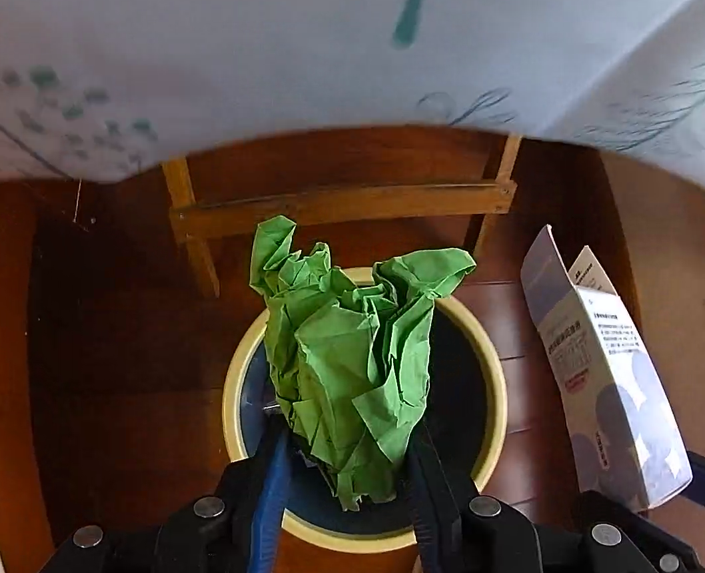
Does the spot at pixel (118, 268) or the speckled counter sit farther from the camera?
can't see any speckled counter
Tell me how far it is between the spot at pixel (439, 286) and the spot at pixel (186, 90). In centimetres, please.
7.7
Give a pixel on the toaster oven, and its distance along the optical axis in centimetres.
can't see any toaster oven
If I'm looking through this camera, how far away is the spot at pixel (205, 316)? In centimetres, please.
55.0
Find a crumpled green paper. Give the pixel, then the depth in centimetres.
(352, 366), 8.9 cm
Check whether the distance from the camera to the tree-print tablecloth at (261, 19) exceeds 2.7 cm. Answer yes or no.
yes
